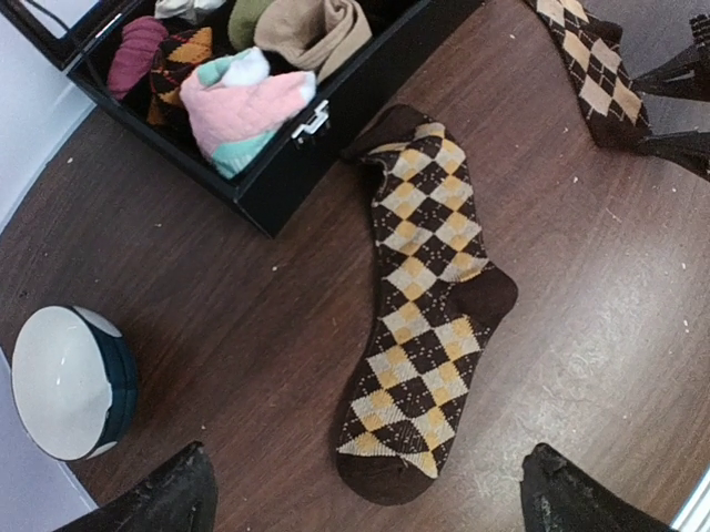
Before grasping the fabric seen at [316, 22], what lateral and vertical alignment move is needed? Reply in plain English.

Just 1.5 inches to the left and 6.4 inches up.

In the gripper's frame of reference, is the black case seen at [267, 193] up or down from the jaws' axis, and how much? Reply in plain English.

Just 1.7 inches up.

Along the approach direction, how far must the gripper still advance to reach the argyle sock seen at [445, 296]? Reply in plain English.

Approx. 6.0 inches.

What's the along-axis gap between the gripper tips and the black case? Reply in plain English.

The black case: 6.0 inches.

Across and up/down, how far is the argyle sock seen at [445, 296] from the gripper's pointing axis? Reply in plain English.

The sideways and vertical offset from the gripper's axis to the argyle sock seen at [445, 296] is 2.0 inches to the right and 1.0 inches down.

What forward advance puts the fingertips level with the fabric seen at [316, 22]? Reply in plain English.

Still 8.6 inches.

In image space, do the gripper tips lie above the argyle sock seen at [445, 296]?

No.

